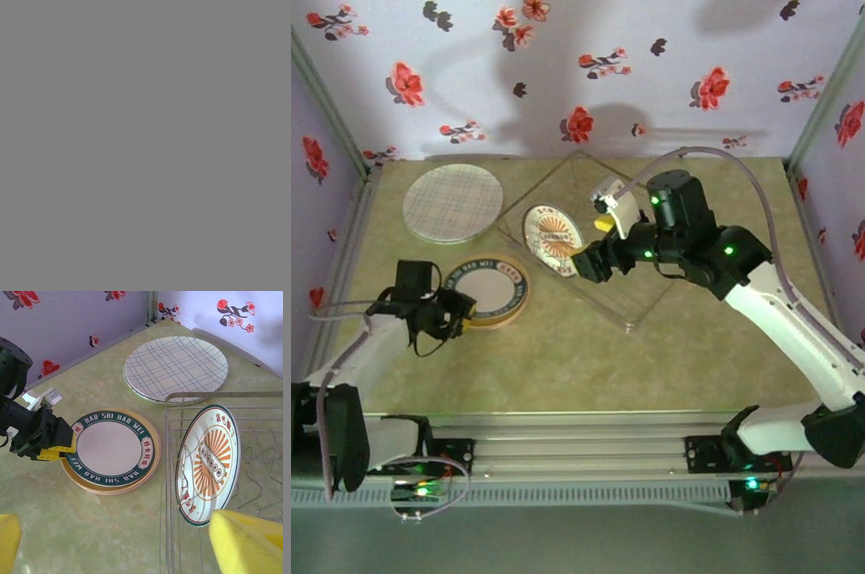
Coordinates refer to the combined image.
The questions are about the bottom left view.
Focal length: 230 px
### gripper to the dish rack seen at [250, 394]: go left or go right?
Horizontally, the dish rack seen at [250, 394] is offset from the gripper to the right.

### Tell me the sideways distance I'd have to cover to line up with the small sunburst plate seen at [209, 464]. Answer in centimeters.
Taken left-right from the claw, the small sunburst plate seen at [209, 464] is located 14.6cm to the right.

### Teleop check — nudging the hand 20cm forward, would it still be short of the dish rack seen at [250, 394]? (yes/no)
Yes.

### From the tips of the fingers, how far forward along the approach axis is the small sunburst plate seen at [209, 464]? Answer in centimeters.
The small sunburst plate seen at [209, 464] lies ahead of the gripper tips, along the gripper axis, by 22.2cm.

